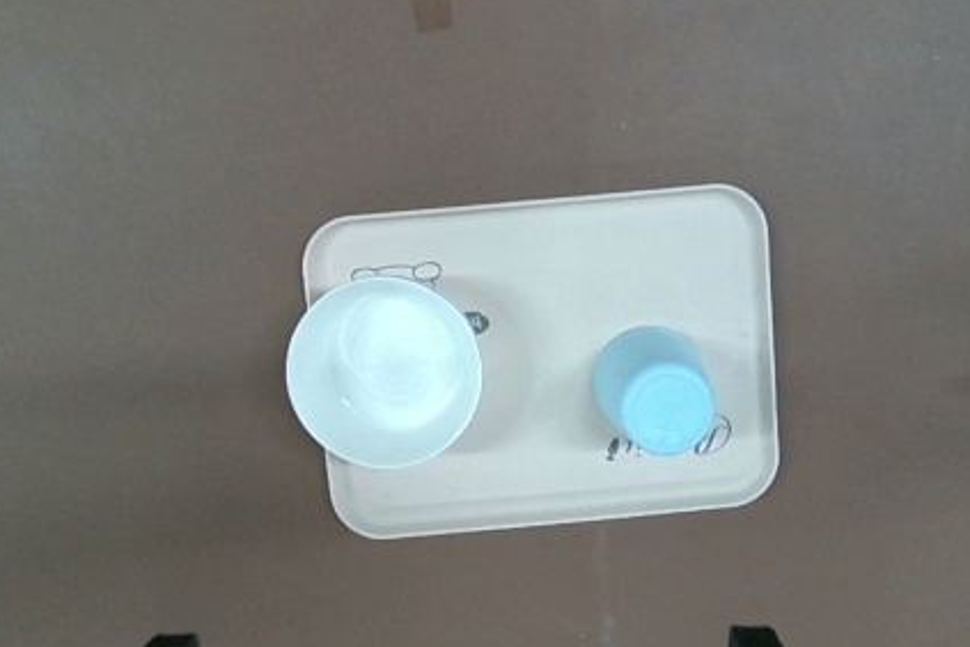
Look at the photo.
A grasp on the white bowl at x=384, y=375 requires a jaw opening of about 118 mm.
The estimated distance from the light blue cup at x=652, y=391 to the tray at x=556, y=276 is 117 mm.
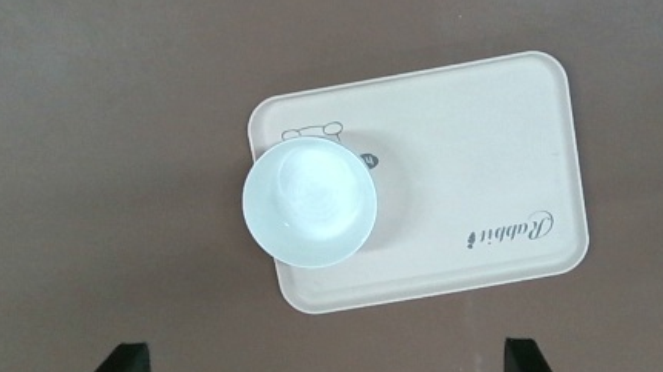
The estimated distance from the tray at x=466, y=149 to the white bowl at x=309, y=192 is 155 mm.
